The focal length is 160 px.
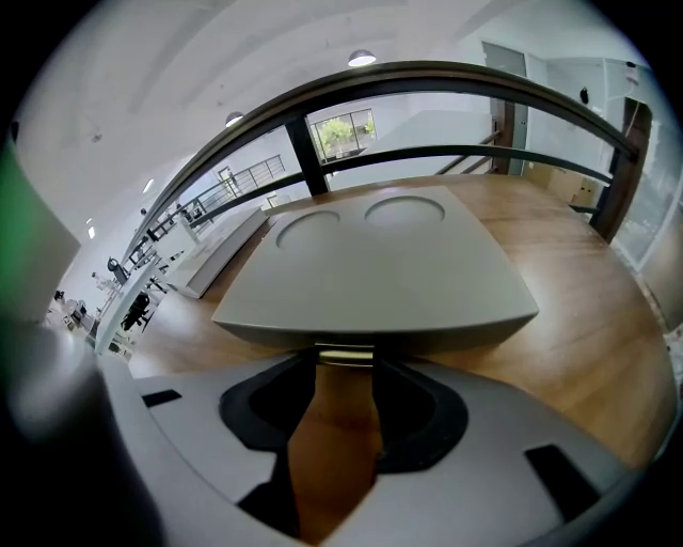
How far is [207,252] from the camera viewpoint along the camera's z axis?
0.286m

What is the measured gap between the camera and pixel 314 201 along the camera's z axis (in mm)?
399

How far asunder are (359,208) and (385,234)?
0.038m

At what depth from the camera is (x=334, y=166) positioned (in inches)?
16.73

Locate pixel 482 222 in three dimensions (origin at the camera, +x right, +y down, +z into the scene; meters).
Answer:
(0.203, -0.073, 0.183)

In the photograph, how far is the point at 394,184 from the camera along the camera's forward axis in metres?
0.345

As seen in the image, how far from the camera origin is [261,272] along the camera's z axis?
0.147m

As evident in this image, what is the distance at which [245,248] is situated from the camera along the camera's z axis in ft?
1.084

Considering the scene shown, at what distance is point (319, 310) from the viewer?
10.1 centimetres

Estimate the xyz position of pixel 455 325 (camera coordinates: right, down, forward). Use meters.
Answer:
(0.069, 0.032, 0.084)

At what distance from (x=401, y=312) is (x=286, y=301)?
8.4cm

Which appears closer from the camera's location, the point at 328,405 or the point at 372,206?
the point at 328,405

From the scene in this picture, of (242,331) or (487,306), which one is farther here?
(242,331)

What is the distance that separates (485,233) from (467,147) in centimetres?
46.0

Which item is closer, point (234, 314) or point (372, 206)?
point (234, 314)

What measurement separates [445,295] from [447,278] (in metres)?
0.012

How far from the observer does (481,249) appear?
0.314ft

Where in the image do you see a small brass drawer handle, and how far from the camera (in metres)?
(345, 356), 0.096 metres
